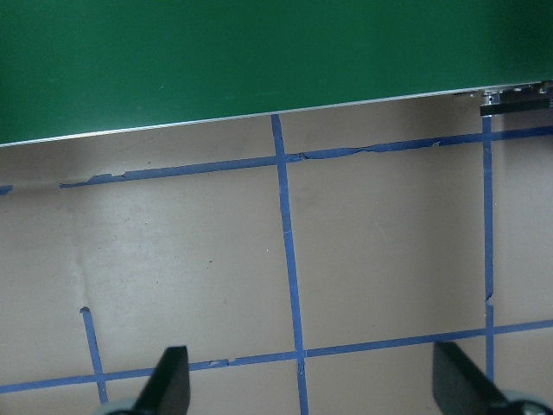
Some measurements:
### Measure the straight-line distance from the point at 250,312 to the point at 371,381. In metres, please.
~0.18 m

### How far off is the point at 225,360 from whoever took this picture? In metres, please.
0.49 m from the camera.

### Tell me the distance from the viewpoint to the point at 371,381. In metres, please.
Roughly 0.50 m.

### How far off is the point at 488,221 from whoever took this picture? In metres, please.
That's 0.48 m.

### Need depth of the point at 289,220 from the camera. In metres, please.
Looks like 0.47 m.

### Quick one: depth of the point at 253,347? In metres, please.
The point at 253,347 sits about 0.49 m away.

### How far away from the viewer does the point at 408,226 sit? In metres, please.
0.47 m from the camera.

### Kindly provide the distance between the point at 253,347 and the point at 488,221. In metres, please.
approx 0.32 m

